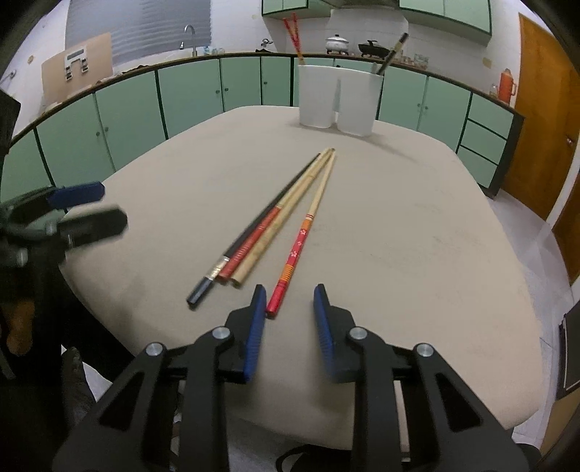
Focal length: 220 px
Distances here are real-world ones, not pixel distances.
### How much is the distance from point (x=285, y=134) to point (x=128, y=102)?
About 52.4 inches

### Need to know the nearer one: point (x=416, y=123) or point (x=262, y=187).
Point (x=262, y=187)

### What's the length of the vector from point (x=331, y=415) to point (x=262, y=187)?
About 8.0 inches

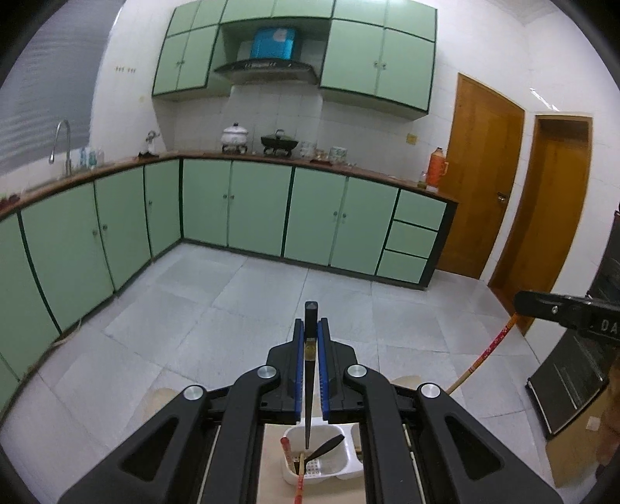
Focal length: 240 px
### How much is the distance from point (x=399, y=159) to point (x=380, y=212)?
About 27.5 inches

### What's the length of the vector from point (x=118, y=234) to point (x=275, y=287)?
About 43.7 inches

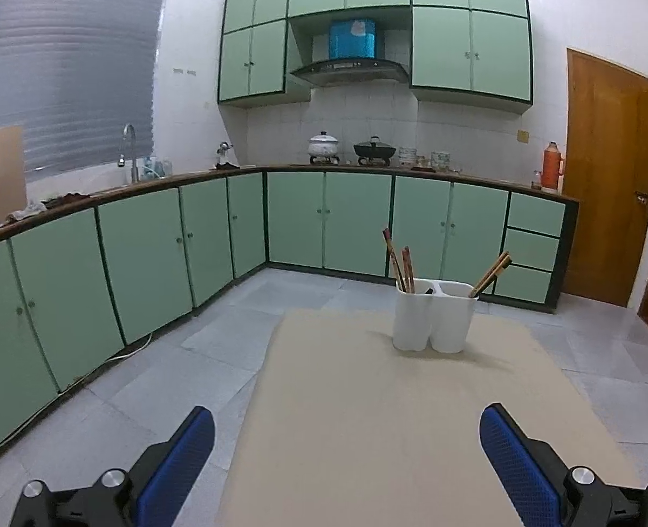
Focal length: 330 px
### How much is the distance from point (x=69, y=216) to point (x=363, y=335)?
About 49.4 inches

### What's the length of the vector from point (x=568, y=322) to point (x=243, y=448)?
About 86.7 inches

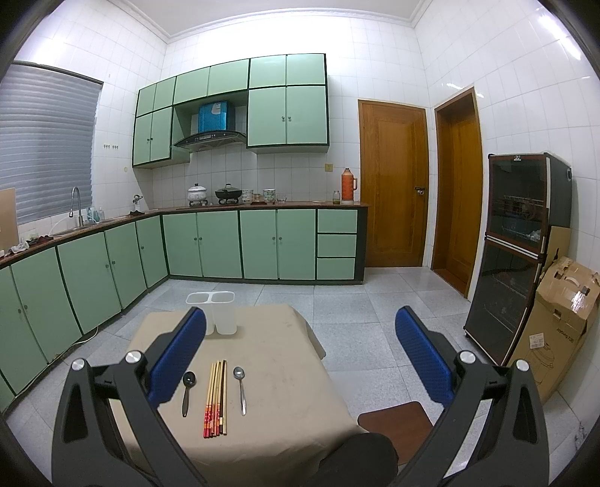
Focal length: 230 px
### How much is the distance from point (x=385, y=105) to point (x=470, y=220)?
About 64.7 inches

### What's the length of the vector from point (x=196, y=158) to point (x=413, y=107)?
About 109.4 inches

